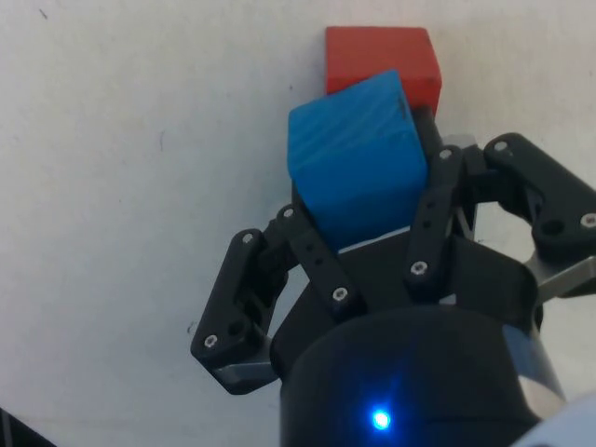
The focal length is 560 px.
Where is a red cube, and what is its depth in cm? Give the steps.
Position in the image: (360, 51)
Opposite edges: (327, 70), (439, 70)
Size in the image = 439 - 327 = 112 px
Physical size ≈ 4.8 cm
Depth = focal length · physical size / size in the image = 560 · 4.8 / 112 = 24.0 cm
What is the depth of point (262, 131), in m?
0.316
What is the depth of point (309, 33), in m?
0.277
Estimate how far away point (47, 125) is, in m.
0.317
